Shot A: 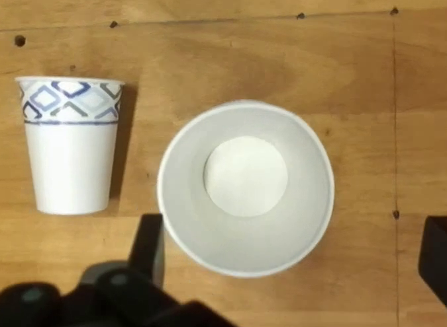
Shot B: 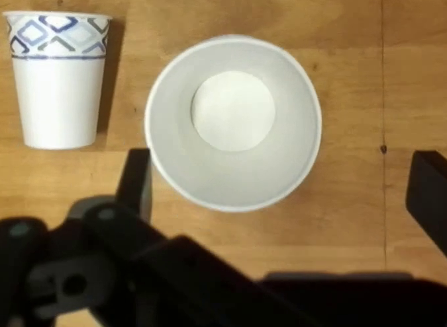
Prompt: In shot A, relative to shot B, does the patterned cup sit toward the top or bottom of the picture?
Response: bottom

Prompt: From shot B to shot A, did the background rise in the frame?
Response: no

